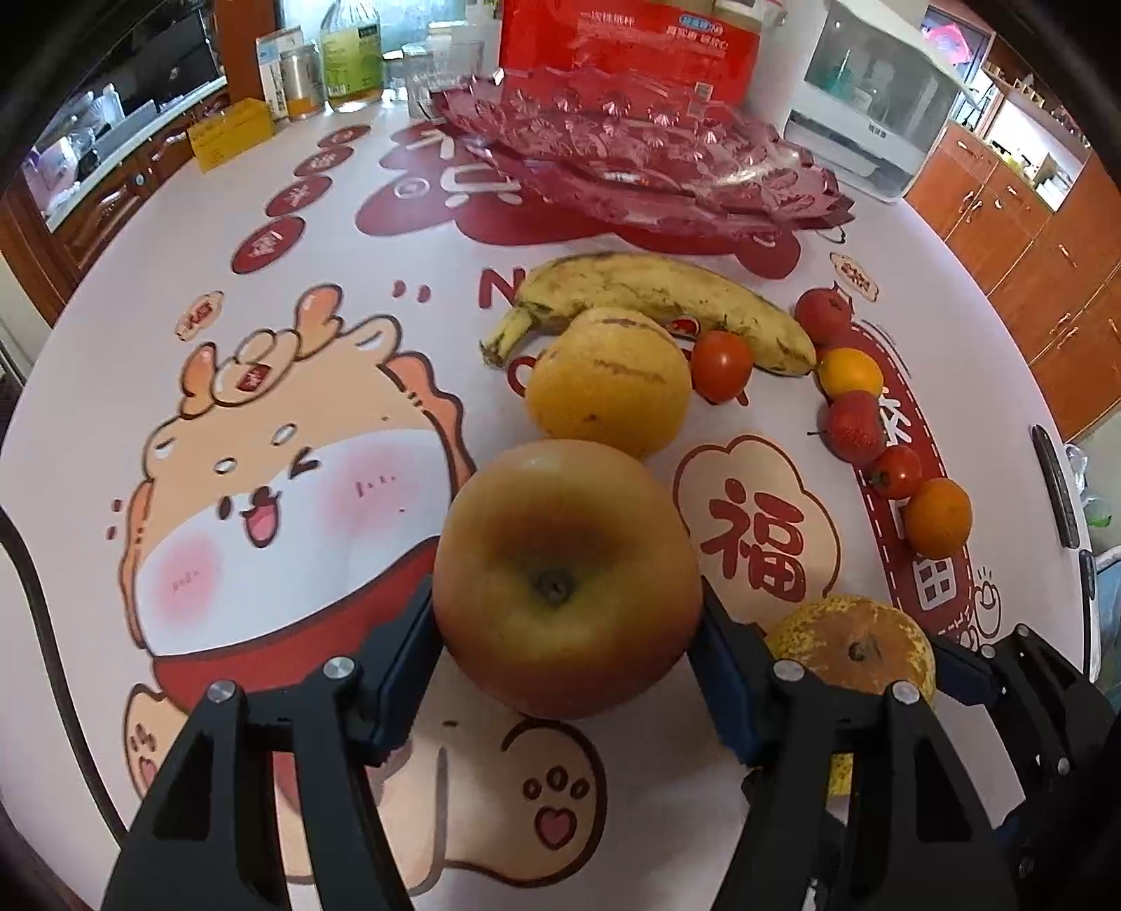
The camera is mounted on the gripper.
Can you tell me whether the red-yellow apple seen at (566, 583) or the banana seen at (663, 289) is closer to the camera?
red-yellow apple

